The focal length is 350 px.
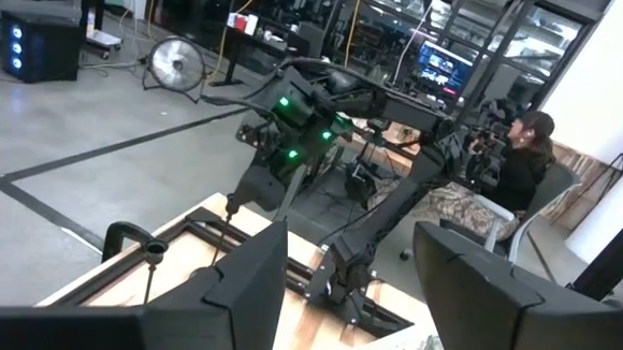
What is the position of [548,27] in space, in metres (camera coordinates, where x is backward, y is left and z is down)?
(-4.070, -2.841, -1.771)

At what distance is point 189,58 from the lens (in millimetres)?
3835

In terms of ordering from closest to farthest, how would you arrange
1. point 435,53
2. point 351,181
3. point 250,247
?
point 250,247 < point 351,181 < point 435,53

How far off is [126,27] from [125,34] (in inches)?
11.64

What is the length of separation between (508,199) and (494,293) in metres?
2.36

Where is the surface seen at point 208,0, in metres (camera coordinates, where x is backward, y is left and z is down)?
(-4.985, 1.453, -2.478)

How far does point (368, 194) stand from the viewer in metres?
2.52

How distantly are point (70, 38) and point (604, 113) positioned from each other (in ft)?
18.67

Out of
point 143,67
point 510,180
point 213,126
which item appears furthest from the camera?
point 143,67

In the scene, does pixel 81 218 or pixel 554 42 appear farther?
pixel 554 42

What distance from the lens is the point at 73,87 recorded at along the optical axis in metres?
3.27

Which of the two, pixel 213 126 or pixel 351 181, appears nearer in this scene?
pixel 351 181

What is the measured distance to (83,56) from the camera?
400.4cm

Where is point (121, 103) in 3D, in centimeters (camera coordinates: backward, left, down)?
(-333.0, 179.2, -67.5)

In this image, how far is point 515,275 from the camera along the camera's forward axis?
2.70 inches

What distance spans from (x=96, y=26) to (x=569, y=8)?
17.978ft

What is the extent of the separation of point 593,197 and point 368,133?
3951mm

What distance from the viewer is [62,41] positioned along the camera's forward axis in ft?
10.45

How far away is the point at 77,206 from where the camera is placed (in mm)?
1968

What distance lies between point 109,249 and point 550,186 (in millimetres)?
2349

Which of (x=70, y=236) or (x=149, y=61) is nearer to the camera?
(x=70, y=236)

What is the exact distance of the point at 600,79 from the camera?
12.609 feet

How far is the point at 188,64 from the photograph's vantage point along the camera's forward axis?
386.5cm
